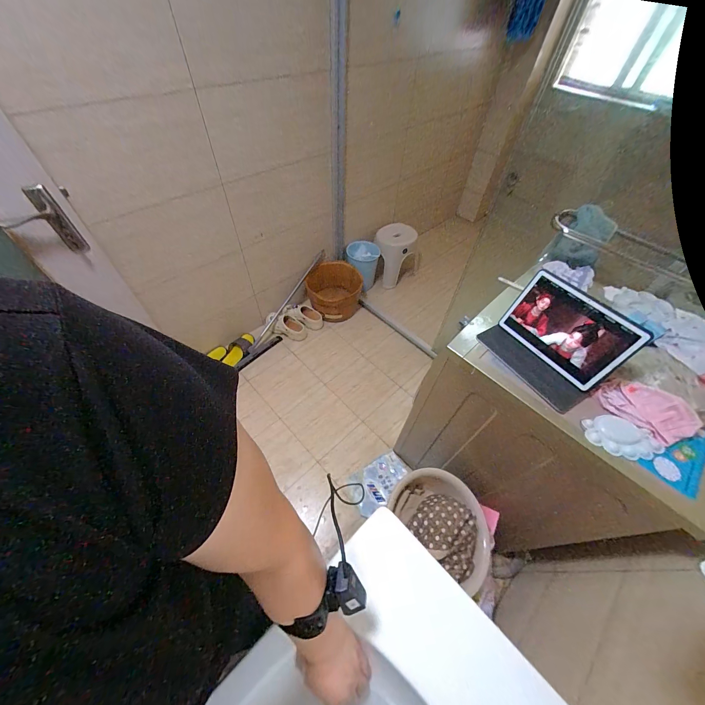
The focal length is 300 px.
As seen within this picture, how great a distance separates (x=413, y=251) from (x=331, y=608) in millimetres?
2129

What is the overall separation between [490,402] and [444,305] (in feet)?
4.670

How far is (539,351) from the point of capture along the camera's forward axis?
2.430ft

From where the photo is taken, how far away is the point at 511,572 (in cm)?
116.1

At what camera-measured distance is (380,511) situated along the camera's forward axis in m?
0.539

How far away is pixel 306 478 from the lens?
138.3cm

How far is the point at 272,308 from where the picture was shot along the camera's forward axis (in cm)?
193.7

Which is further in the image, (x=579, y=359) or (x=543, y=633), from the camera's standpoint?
(x=543, y=633)

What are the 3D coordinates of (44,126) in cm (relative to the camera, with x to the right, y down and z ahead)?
(-104.6, -76.9, 100.6)

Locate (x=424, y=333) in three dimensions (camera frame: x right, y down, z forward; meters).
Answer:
(0.477, -0.124, 1.958)

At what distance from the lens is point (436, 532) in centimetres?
86.6

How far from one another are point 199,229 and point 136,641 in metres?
1.586

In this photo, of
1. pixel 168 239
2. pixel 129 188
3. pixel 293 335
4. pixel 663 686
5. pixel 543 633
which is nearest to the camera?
pixel 663 686

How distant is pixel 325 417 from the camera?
5.135 feet

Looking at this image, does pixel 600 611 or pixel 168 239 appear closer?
pixel 600 611

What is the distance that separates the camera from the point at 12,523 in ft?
0.690

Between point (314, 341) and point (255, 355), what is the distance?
37.0 centimetres

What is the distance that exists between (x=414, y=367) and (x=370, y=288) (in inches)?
29.59

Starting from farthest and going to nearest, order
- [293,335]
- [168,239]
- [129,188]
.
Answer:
[293,335], [168,239], [129,188]

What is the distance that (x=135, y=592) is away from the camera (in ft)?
0.851

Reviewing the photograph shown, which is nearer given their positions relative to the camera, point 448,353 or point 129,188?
point 448,353

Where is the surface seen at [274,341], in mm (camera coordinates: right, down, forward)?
(-489, -66, 1850)

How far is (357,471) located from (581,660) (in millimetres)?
891
